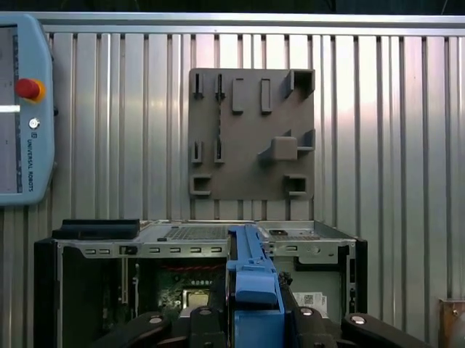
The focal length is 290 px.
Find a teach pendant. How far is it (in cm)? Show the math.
Pixel: (22, 109)
Opposite edges: (27, 14), (27, 204)
Apparent span = 204 - 14 = 190 px
Actual span ≈ 29.0 cm
Distance from the camera = focal length × actual span / apparent span = 290 × 29.0 / 190 = 44.3 cm
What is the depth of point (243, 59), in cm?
48.2
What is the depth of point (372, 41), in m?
0.49
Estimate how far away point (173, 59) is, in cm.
47.9
